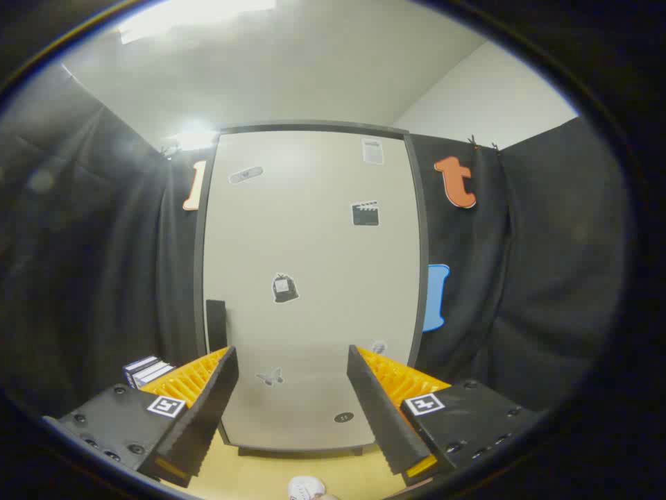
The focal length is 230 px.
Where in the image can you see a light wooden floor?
[272, 476]

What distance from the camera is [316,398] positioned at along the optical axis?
0.317 meters

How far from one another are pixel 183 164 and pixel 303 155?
1029mm

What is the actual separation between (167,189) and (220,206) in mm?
927

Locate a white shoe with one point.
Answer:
(306, 488)

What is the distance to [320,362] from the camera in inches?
12.75

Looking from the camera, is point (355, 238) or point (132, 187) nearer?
point (355, 238)

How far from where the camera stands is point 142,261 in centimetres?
76.3

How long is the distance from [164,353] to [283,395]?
869mm

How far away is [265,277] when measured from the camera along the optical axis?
0.323 meters

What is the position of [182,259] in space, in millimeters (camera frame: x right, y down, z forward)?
(-666, 42, 851)

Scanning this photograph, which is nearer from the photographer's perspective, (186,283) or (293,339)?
(293,339)

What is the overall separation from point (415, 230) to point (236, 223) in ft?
0.953

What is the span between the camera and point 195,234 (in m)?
0.312

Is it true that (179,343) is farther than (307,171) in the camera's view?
Yes

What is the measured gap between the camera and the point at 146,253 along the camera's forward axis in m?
0.789

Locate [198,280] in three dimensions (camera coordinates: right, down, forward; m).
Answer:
(-0.207, 0.054, 0.304)

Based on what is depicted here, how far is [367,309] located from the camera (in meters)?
0.342

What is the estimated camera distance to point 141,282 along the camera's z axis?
29.07 inches

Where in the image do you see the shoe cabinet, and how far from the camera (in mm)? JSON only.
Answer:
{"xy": [310, 292], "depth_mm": 331}
